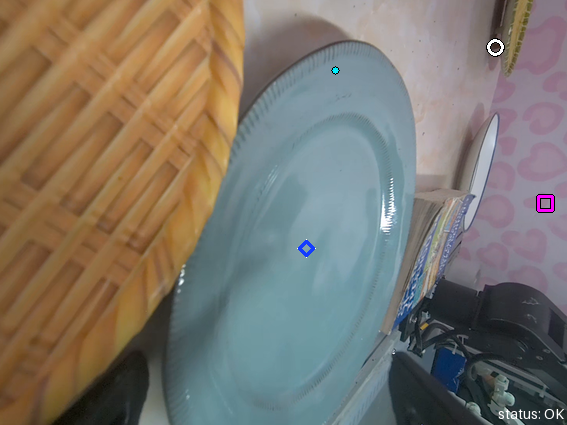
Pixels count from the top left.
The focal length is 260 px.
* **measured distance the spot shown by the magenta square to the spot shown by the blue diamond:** 69.5cm
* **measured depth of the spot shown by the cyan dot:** 11.1cm
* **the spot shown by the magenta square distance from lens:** 58.5cm
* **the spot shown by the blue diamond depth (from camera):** 14.1cm
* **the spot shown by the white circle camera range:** 46.1cm
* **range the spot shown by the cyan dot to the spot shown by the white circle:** 51.9cm
